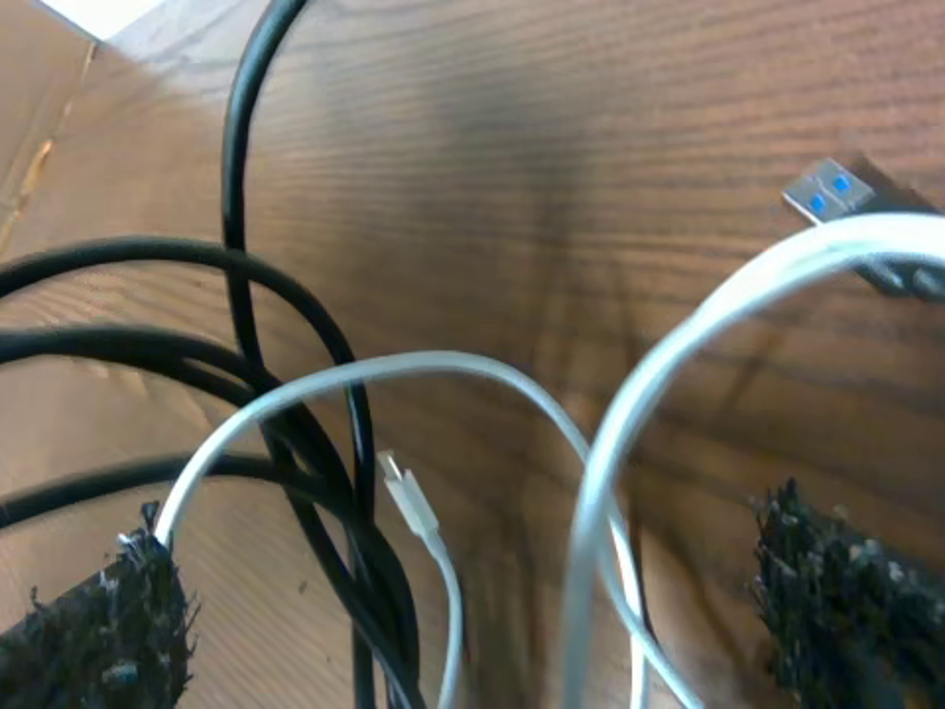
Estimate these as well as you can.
If the camera rolled a full turn around its lens axis, which side of the image would the blue insert at <839, 186> be on, left or right?
Answer: right
Which object has less sideways clearance from the picture's left border, the small white plug at <408, 495> or the blue insert at <839, 186>?
Answer: the small white plug
Reading the picture downward from its upper edge, which comes last, the blue insert at <839, 186> or the small white plug at <408, 495>?
Answer: the small white plug
In pixel coordinates with the origin at the top-left and y increasing downward, which has the smaller y value: the blue insert at <839, 186> or the small white plug at <408, 495>?
Answer: the blue insert
